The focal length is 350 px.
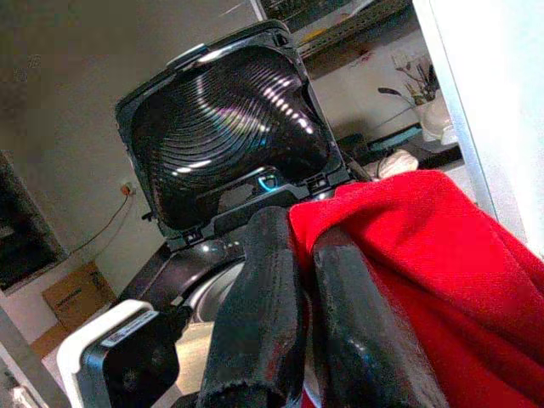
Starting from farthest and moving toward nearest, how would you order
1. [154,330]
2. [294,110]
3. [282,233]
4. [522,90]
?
[294,110] > [522,90] > [154,330] > [282,233]

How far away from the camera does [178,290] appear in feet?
2.761

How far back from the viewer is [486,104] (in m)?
0.278

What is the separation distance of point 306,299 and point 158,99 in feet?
2.758

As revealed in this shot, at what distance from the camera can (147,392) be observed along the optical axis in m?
0.160

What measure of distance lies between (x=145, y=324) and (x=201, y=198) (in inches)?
27.44

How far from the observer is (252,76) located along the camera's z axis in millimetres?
770

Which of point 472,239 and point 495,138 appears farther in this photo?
point 495,138

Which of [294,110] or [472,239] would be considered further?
[294,110]

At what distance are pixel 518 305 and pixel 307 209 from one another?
54 millimetres

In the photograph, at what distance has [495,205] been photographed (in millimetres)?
321

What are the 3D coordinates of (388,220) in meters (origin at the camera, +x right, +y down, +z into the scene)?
(0.029, 0.005, 0.084)

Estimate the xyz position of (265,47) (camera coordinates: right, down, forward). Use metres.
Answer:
(-0.009, -0.342, 0.762)

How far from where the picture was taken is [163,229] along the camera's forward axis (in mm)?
921

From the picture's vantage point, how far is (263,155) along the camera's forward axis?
2.586ft

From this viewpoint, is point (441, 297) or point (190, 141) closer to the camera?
point (441, 297)

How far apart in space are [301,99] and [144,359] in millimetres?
685

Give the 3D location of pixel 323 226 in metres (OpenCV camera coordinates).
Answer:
(0.013, 0.006, 0.081)

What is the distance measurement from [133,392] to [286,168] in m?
0.659

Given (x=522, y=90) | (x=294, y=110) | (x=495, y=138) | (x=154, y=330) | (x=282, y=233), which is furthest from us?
(x=294, y=110)

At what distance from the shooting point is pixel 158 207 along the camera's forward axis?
0.879m

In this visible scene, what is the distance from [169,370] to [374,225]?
0.142 m

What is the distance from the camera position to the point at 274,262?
6.9cm
